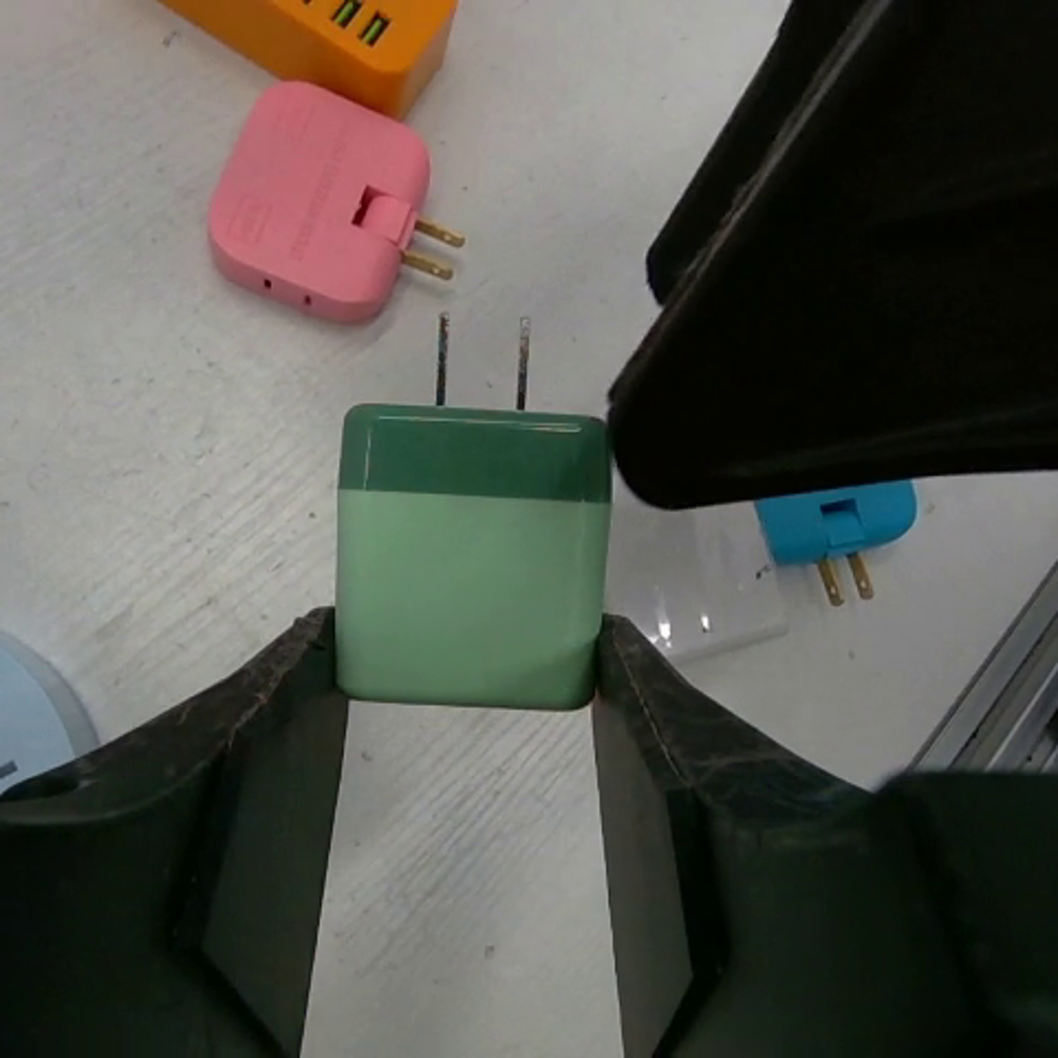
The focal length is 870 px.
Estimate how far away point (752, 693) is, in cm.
28.5
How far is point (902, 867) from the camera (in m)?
0.039
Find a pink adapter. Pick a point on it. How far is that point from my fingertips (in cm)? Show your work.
Where the fingertips would meet: at (472, 634), depth ≈ 14.9 cm
Pink adapter: at (318, 203), depth ≈ 25.8 cm
Forward = object depth - fingertip depth = 25.8 - 14.9 = 10.9 cm
Right of the fingertips ≈ -5.0 cm
Down from the fingertips ≈ -11.7 cm
Total distance = √(forward² + right² + down²) = √(10.9² + (-5.0)² + (-11.7)²) = 16.8 cm
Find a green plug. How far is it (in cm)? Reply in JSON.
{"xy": [472, 552], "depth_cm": 12.7}
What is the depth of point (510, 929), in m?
0.251
